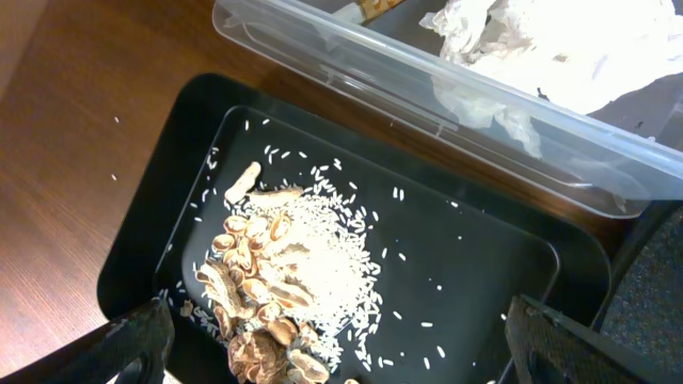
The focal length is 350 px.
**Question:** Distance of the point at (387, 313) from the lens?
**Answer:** 21.8 cm

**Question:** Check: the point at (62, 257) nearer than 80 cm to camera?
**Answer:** yes

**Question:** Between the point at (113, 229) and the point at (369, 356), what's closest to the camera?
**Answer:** the point at (369, 356)

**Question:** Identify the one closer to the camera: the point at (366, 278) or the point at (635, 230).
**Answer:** the point at (635, 230)

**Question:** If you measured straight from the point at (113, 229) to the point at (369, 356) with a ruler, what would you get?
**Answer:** 24.1 cm

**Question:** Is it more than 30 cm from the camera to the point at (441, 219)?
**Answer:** no

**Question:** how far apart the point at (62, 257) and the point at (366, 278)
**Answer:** 28.8 cm

